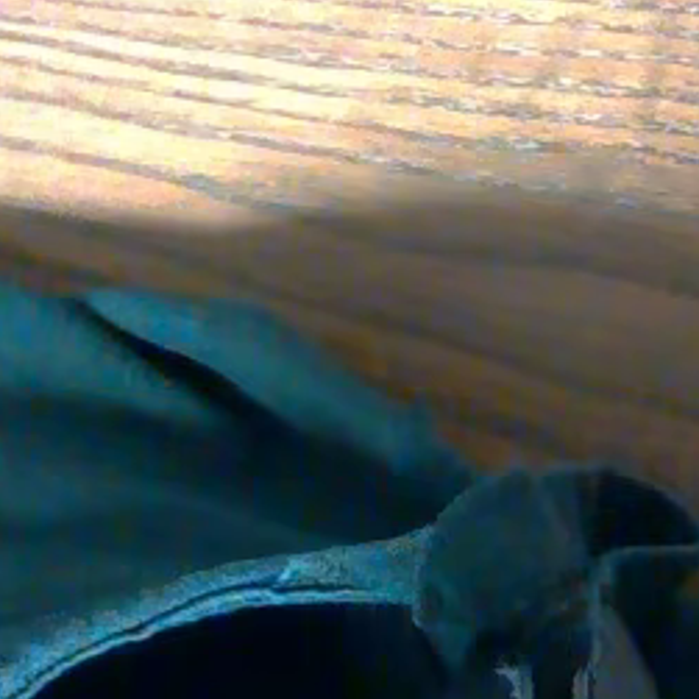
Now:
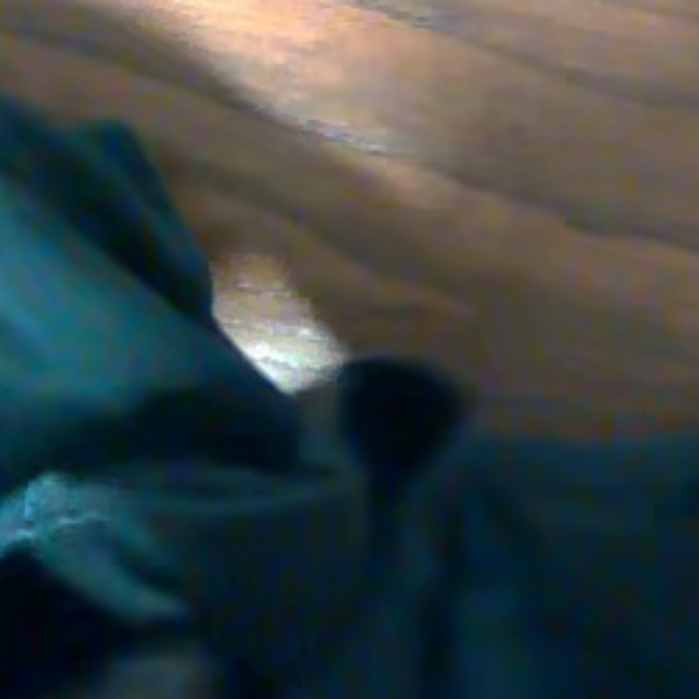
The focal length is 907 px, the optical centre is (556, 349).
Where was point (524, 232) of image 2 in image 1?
out of view
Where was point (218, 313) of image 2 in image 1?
hidden
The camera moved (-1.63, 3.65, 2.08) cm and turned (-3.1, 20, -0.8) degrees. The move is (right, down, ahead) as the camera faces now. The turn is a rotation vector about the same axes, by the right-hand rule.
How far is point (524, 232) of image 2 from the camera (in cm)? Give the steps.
Match in image 1: out of view, so can't triangulate
Depth ≈ 17.0 cm
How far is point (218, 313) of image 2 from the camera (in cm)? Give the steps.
Match in image 1: hidden, so can't triangulate
Depth ≈ 16.2 cm
